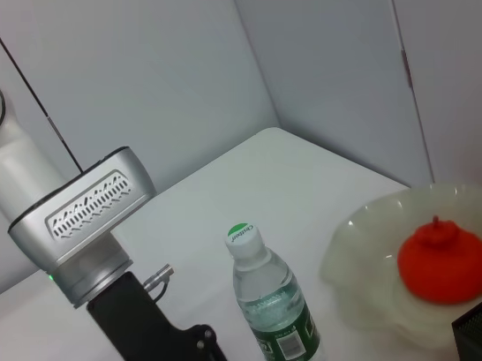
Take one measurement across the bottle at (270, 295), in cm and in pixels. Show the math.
Actual span ≈ 5.9 cm
Edges: (239, 308), (298, 284)
Apparent span = √((298 - 239)² + (308 - 284)²) = 64 px
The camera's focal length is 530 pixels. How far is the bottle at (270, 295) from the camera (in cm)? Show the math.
Distance = focal length · actual span / apparent span = 530 · 5.9 / 64 = 48.9 cm
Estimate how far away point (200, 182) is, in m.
0.923
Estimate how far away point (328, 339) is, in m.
0.560
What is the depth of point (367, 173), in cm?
76.8
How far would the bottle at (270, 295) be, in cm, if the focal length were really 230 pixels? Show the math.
Distance = focal length · actual span / apparent span = 230 · 5.9 / 64 = 21.2 cm
